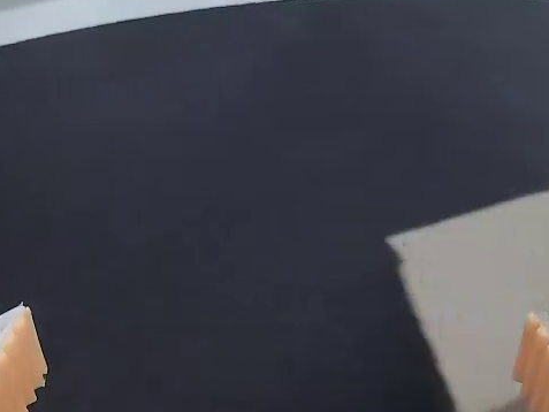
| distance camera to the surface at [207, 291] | 531 millimetres. |
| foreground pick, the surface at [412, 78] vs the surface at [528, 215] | The surface at [528, 215]. |
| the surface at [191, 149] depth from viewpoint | 667 millimetres. |
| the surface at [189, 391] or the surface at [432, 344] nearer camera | The surface at [432, 344]. |
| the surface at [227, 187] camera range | 625 millimetres. |
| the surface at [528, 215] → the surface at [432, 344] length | 125 millimetres. |
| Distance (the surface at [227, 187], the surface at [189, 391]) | 229 millimetres. |
